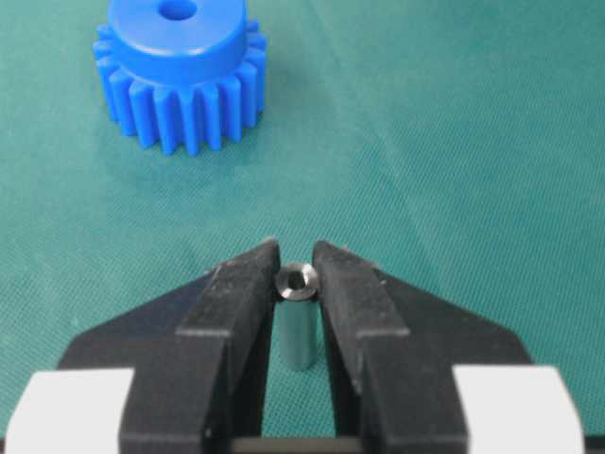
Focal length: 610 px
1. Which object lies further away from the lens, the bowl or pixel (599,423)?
I can't see the bowl here.
